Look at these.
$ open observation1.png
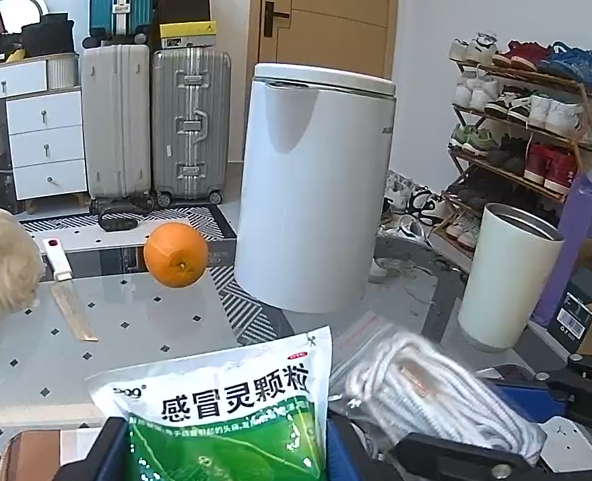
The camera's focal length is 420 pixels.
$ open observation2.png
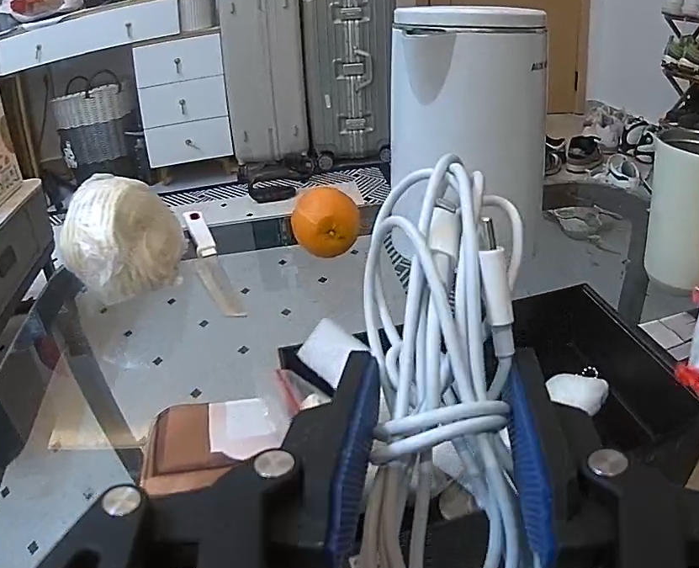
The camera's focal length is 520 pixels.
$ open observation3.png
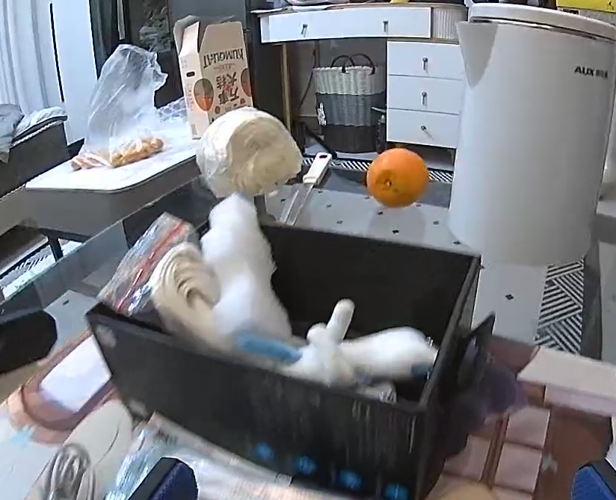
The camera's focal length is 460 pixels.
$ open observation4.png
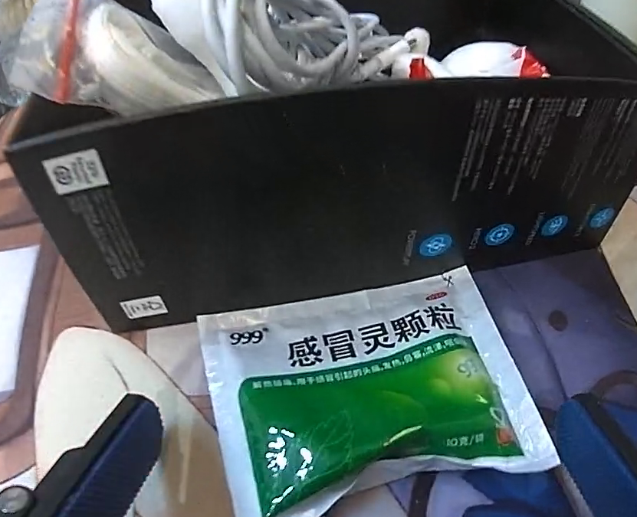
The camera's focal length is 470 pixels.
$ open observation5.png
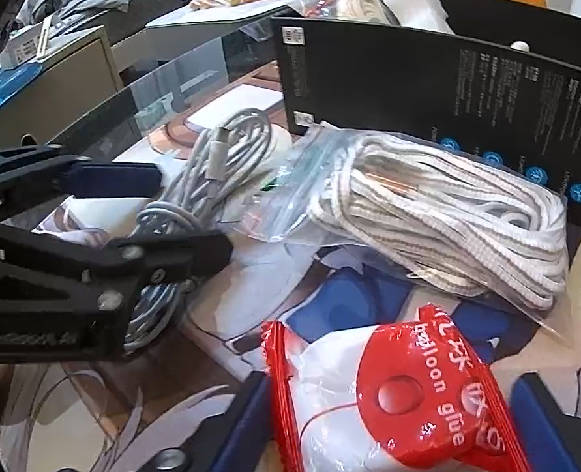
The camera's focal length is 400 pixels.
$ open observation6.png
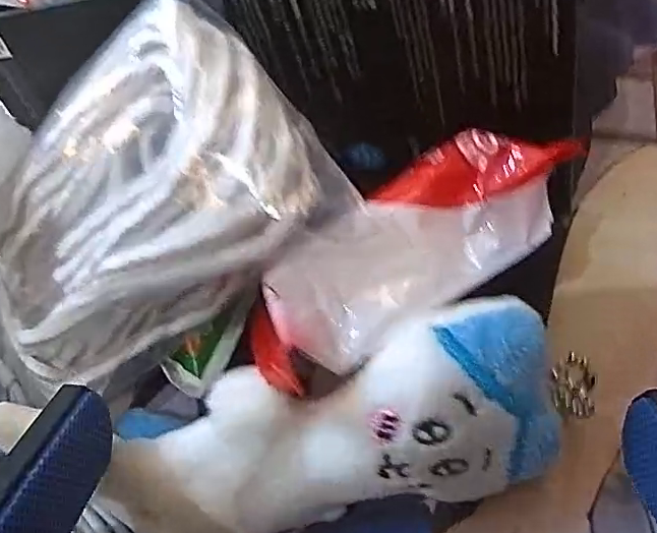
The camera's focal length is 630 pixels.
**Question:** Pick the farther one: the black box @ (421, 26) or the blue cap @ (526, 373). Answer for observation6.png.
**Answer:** The black box

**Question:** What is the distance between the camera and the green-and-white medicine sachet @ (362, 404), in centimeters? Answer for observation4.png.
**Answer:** 11.2 centimetres

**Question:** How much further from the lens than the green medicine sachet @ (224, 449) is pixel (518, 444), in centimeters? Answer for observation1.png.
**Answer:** 4.4 centimetres

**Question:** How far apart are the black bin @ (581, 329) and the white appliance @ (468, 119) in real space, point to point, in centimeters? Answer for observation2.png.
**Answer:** 19.1 centimetres

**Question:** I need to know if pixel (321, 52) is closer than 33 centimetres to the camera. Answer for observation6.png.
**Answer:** Yep

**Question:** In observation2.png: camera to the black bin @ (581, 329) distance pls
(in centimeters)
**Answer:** 27.7 centimetres

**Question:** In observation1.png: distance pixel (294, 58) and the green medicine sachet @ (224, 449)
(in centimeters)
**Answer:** 246.2 centimetres

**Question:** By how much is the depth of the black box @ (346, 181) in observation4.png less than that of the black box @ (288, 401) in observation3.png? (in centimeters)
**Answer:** 6.2 centimetres

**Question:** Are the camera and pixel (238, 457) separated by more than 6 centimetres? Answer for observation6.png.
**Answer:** Yep

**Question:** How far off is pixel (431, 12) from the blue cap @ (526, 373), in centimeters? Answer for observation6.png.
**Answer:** 7.1 centimetres

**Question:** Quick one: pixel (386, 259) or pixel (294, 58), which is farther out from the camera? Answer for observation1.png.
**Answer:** Pixel (294, 58)

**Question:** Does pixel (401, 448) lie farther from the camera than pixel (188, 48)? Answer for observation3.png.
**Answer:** Nope

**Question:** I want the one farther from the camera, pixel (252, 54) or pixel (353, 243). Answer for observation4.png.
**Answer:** Pixel (353, 243)

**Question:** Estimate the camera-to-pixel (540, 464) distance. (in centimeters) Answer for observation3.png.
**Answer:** 19.0 centimetres

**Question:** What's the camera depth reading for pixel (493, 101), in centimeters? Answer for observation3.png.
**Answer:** 33.9 centimetres

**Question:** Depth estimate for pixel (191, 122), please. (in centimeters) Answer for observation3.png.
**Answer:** 126.5 centimetres

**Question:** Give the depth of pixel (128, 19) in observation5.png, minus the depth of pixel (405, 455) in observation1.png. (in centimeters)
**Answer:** 139.1 centimetres

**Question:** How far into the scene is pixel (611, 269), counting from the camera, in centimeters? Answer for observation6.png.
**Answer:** 14.2 centimetres

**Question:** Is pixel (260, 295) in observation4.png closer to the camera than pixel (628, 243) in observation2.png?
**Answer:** Yep

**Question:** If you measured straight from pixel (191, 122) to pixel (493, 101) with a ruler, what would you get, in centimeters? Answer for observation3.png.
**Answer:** 107.4 centimetres

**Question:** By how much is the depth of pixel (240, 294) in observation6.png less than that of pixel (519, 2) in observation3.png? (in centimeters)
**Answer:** 138.8 centimetres

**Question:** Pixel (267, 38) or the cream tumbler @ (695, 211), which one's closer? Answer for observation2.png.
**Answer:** The cream tumbler @ (695, 211)

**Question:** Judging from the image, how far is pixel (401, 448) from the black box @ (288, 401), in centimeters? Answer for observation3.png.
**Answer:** 4.7 centimetres

